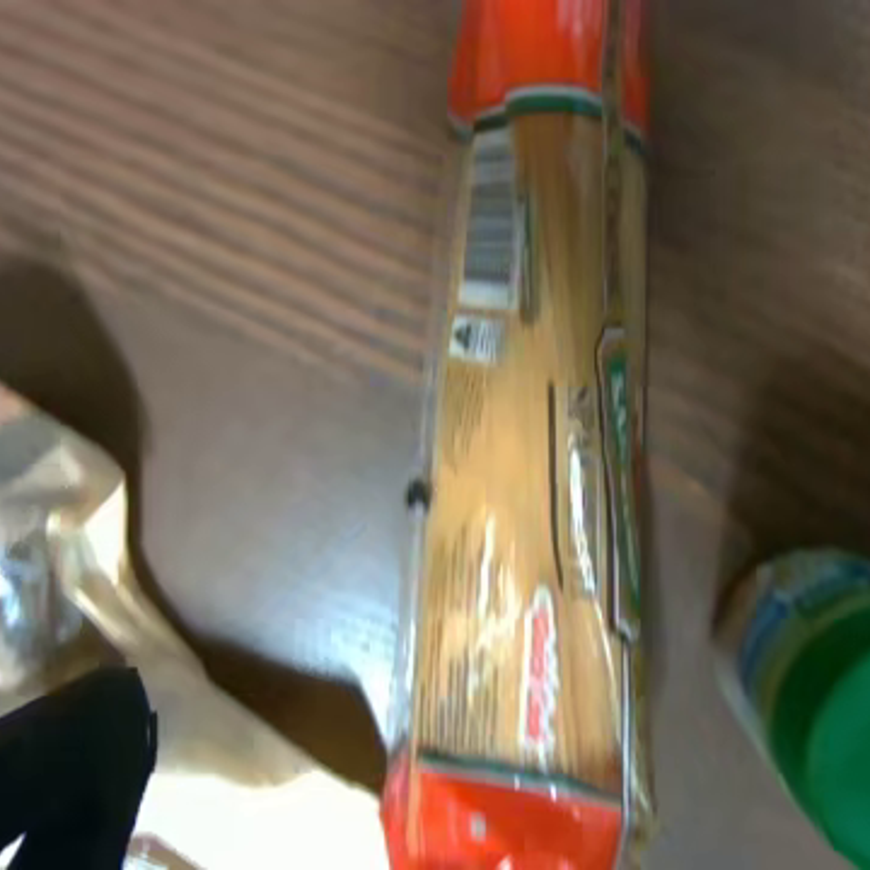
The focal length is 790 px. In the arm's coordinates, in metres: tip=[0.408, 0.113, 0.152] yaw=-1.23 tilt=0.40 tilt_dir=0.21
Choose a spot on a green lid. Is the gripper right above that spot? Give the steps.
Green lid: at (854, 789)
Where the gripper would land: (501, 537)
Gap right in the image ≈ 0.081 m
Gap up in the image ≈ -0.052 m
Image right, in the arm's axes = (cos(yaw), sin(yaw)) = (cos(-1.23), sin(-1.23)) = (0.334, -0.942)
Image up, in the arm's axes = (-sin(yaw), cos(yaw)) = (0.942, 0.334)
Move = gap right × image right + gap up × image up = 0.081 × (0.334, -0.942) + (-0.052) × (0.942, 0.334) = (-0.022, -0.094) m
Target = tip + move = (0.408, 0.113) + (-0.022, -0.094) = (0.386, 0.019) m
Length of the move = √((-0.022)² + (-0.094)²) = 0.097 m
Lined up (within 0.02 m)? 0.097 ≥ 0.02, so no
